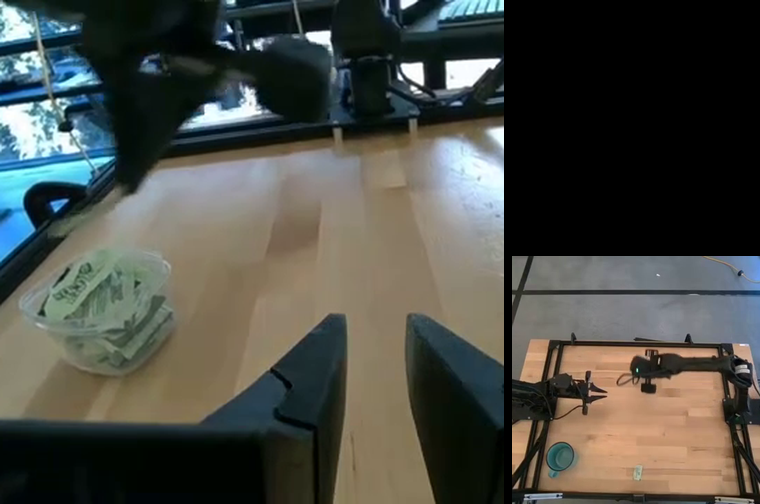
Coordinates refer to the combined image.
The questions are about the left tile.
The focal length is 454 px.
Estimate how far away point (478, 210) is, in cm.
43.5
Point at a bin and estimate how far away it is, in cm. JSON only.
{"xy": [103, 308], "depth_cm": 29.4}
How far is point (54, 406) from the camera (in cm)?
29.3
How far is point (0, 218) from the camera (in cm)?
273.9
